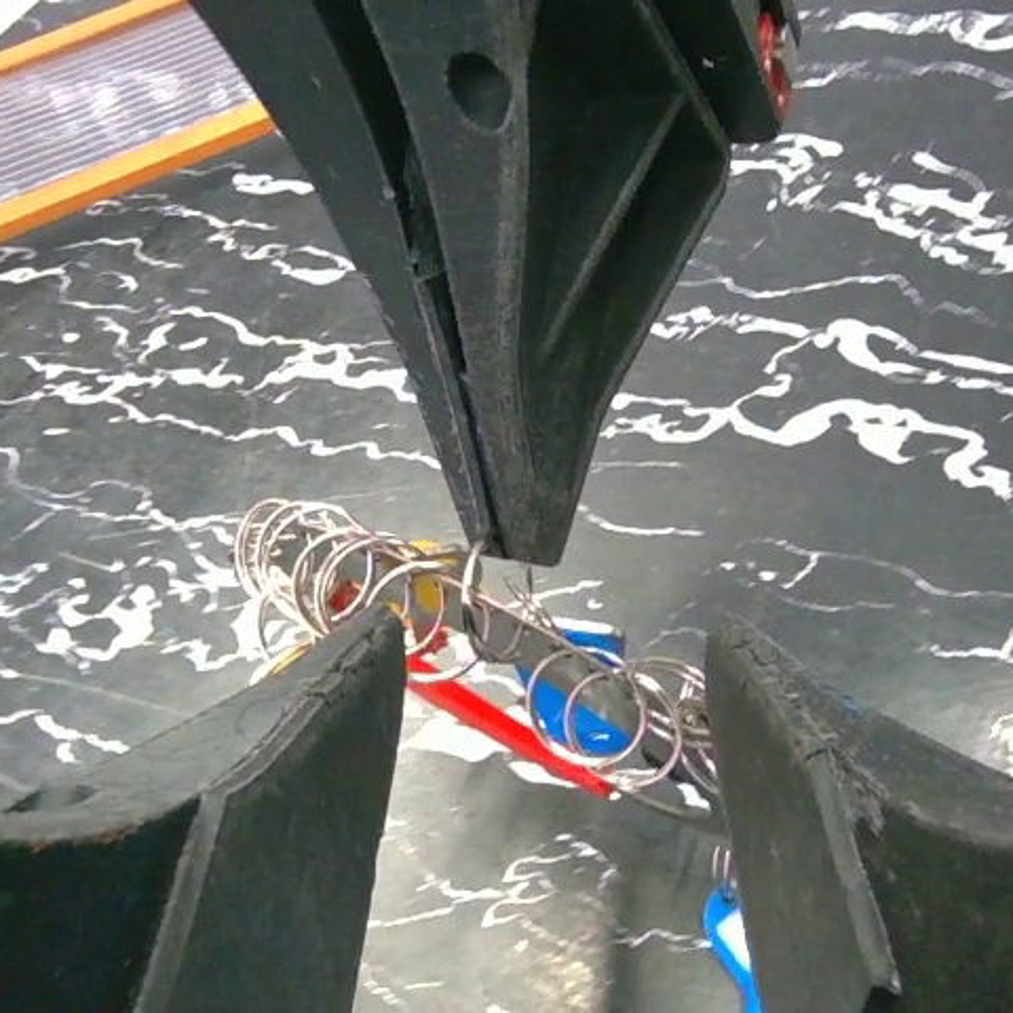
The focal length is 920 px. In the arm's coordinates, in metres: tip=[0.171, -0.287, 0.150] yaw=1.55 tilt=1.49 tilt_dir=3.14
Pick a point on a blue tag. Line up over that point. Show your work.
Blue tag: at (722, 940)
Spot straight below the gripper: (625, 848)
Offset right in the picture ~ 0.026 m
Offset up in the picture ~ -0.025 m
Picture right, in the arm's axes = (cos(yaw), sin(yaw)) = (cos(1.55), sin(1.55)) = (0.021, 1.000)
Picture up, in the arm's axes = (-sin(yaw), cos(yaw)) = (-1.000, 0.021)
Move = offset right * picture right + offset up * picture up = 0.026 * (0.021, 1.000) + (-0.025) * (-1.000, 0.021) = (0.026, 0.025) m
New position = tip + move = (0.171, -0.287) + (0.026, 0.025) = (0.197, -0.262) m
Length of the move = sqrt(0.026**2 + 0.025**2) = 0.036 m
Lined up before the move (within 0.02 m)? 0.036 >= 0.02, so no
